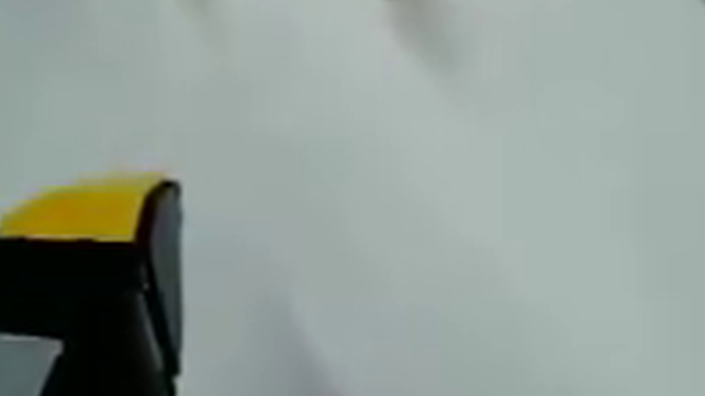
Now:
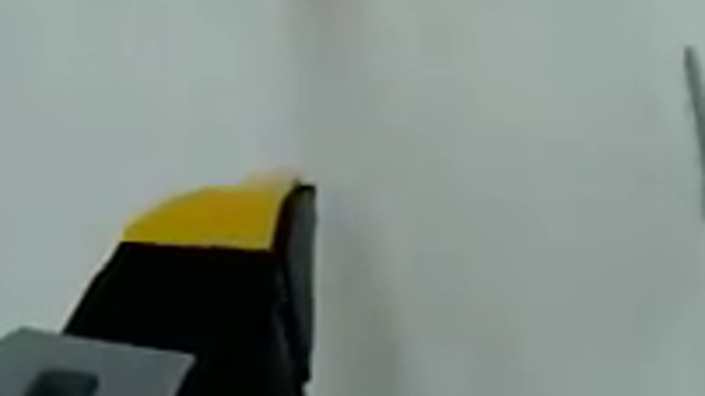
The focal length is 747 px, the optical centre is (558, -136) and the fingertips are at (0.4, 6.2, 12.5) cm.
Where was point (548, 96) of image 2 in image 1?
[628, 55]
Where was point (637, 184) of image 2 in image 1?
out of view
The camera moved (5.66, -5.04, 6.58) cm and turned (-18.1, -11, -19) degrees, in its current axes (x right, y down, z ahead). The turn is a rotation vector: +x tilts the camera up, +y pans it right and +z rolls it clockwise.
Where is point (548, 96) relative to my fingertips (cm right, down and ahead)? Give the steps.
Match in image 1: (628, 55)
Lens distortion: small
Without the rotation = (628, 55) rotated by (18.1, 11, 19) degrees = (743, -143)
Parallax in y = -143 - 96 = -239 px
Pixels from centre = -143 - (-136) = -7 px
Depth = (focal length * move down - pixels from centre * move ahead) / parallax = (747 * (-5.04) - (-7) * 6.58) / (-239) = (-3764.88 - (-46.06)) / (-239) = -3718.82 / (-239) = 15.6 cm
Right of the camera: about -0.2 cm
Down from the camera: about 5.0 cm
Offset = (right, down, depth) - fingertips = (-0.2, 5.0, 15.6) - (0.4, 6.2, 12.5) = (-0.6, -1.2, 3.1) cm
Would closing now pinch that exact spot? no
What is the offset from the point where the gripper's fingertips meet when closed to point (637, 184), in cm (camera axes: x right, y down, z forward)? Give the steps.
Match in image 1: out of view, so can't triangulate
Estimated depth: about 14.7 cm
Right of the camera: about 1.7 cm
Down from the camera: about 6.8 cm
Offset = (right, down, depth) - fingertips = (1.7, 6.8, 14.7) - (0.4, 6.2, 12.5) = (1.3, 0.6, 2.2) cm
Would closing now pinch that exact spot? no
